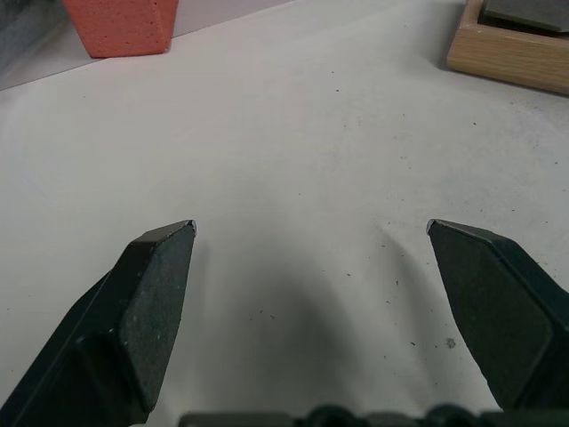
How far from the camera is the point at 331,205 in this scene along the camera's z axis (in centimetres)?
13.8

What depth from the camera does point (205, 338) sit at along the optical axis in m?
0.108

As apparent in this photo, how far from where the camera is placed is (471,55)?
0.566 ft

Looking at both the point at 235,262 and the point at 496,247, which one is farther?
the point at 235,262

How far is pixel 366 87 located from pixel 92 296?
0.161m

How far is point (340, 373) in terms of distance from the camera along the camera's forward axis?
0.331 ft

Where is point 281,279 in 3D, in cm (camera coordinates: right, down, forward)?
(-0.1, 2.2, 12.0)

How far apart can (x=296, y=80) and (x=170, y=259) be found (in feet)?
0.446

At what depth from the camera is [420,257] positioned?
12.3 centimetres

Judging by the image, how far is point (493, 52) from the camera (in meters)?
0.167

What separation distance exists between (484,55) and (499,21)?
1.8cm

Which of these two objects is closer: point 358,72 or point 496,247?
point 496,247

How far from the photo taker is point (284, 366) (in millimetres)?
103

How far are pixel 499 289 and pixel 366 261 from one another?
0.054 meters

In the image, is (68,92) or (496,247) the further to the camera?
(68,92)

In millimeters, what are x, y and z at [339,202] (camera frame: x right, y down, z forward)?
(22, -5, 139)

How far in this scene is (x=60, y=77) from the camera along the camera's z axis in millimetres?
204

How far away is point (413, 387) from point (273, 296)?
0.049 metres

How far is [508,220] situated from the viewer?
0.131 meters

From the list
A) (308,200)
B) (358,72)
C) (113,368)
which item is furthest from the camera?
(358,72)

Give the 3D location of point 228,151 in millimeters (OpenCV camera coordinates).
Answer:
(-25, -28, 157)

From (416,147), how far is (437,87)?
1.84 inches

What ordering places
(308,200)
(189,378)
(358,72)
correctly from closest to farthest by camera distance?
1. (189,378)
2. (308,200)
3. (358,72)
